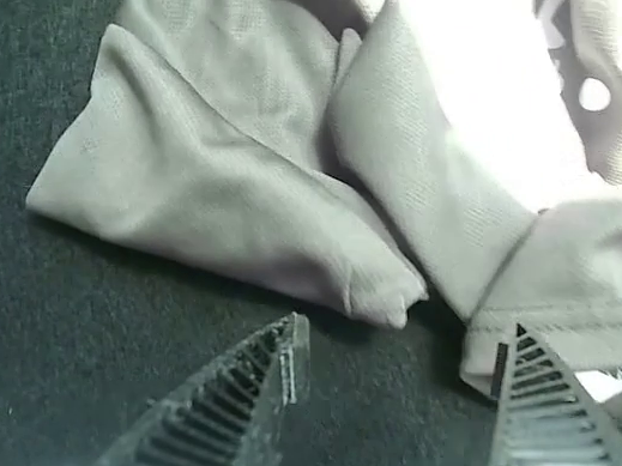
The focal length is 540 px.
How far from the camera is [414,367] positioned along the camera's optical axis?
197mm

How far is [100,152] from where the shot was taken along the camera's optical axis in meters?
0.195

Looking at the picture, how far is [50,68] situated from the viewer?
0.698 feet

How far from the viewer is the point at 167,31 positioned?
0.683 ft

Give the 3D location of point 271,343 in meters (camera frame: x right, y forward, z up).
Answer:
(-0.009, 0.119, -0.024)

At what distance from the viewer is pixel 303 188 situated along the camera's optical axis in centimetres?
17.4

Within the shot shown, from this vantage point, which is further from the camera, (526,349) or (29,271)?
(29,271)

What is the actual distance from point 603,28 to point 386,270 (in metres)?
0.120

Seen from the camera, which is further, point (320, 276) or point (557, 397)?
point (320, 276)

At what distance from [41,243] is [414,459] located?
15.9cm

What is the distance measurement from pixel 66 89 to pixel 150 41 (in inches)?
1.48

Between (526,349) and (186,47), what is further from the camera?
(186,47)

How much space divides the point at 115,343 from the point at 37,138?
0.274 ft

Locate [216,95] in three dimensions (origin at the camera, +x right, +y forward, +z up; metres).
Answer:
(-0.036, 0.207, 0.052)

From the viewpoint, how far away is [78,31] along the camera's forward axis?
21.3cm

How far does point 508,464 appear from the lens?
82 mm

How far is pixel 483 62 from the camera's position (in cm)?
20.1
